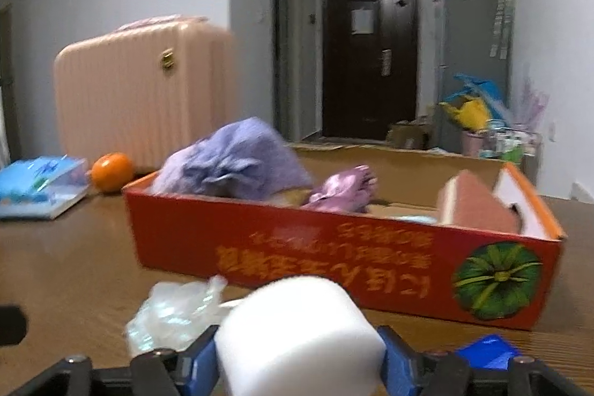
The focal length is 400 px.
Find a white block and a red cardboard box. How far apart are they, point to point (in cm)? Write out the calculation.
White block: at (301, 354), depth ≈ 10.5 cm
Red cardboard box: at (444, 272), depth ≈ 24.3 cm
Offset across the image ≈ 9.2 cm
Depth offset = 24.3 - 10.5 = 13.8 cm
Distance = sqrt(offset across the image^2 + depth offset^2) = sqrt(9.2^2 + 13.8^2) = 16.6 cm
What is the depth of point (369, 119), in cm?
469.1
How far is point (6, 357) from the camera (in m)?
0.210
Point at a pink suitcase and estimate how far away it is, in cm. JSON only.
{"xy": [143, 90], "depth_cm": 52.2}
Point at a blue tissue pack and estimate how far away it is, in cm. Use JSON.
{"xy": [491, 352], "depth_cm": 18.7}
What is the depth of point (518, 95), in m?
2.186
